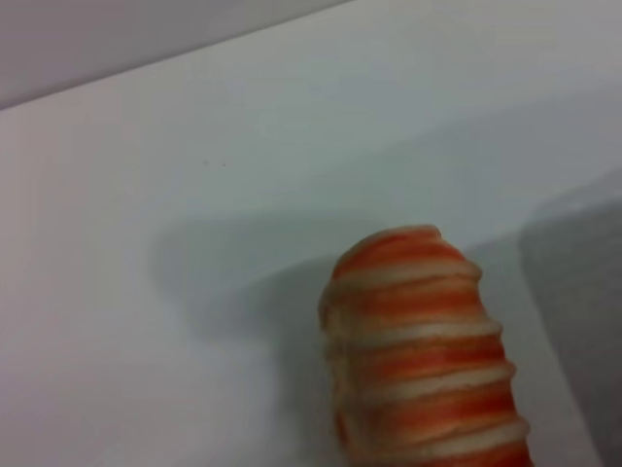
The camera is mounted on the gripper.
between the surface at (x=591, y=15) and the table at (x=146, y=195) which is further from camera surface at (x=591, y=15)
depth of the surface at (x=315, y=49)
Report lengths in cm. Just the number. 31
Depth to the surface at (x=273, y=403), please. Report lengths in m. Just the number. 0.23
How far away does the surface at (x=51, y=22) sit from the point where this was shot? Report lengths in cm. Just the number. 27
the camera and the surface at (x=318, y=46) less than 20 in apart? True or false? True.
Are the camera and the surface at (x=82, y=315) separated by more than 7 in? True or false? True.
